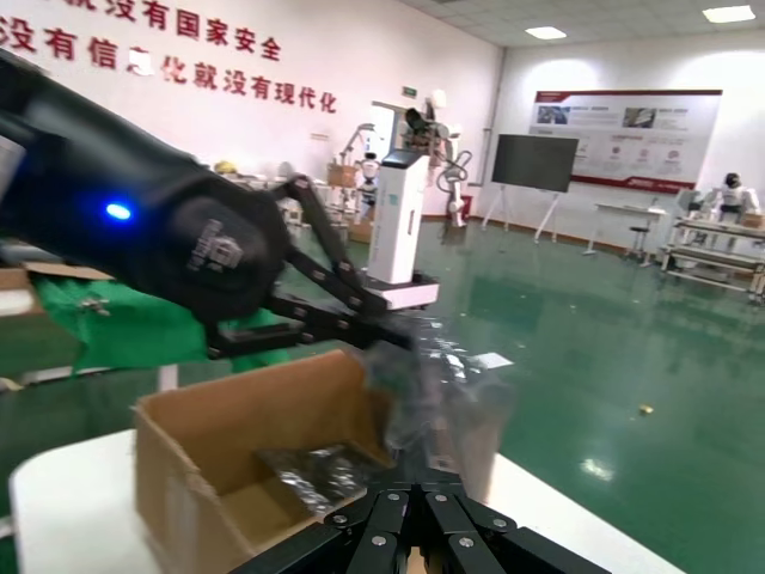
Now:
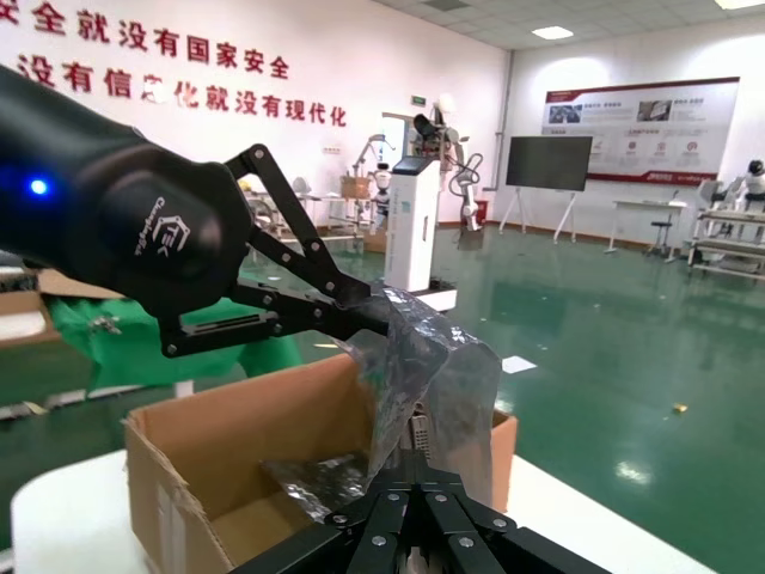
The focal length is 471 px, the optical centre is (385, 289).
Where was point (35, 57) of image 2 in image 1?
[15, 20]
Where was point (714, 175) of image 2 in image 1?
[692, 184]
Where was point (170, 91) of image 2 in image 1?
[157, 65]
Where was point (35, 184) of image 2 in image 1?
[111, 207]
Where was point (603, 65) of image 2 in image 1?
[592, 68]
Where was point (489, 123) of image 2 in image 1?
[478, 119]
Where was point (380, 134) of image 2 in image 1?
[369, 123]
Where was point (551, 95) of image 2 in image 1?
[541, 94]
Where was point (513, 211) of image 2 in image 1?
[496, 207]
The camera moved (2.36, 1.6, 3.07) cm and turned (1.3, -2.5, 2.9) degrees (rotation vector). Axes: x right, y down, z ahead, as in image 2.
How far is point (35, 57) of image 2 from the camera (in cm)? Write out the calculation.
In image 1: (15, 20)
Lens distortion: small
With the camera's turn undone = (15, 20) rotated by (-1.3, 2.5, -2.9) degrees = (39, 60)
Parallax in x = 39 − 35 = 4 px, too small to triangulate
Estimated depth ≈ 481.7 cm
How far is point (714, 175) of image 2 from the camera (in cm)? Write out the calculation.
In image 1: (692, 184)
Lens distortion: small
With the camera's turn undone = (692, 184) rotated by (-1.3, 2.5, -2.9) degrees = (715, 176)
Parallax in x = 715 − 714 = 1 px, too small to triangulate
Estimated depth ≈ 569.9 cm
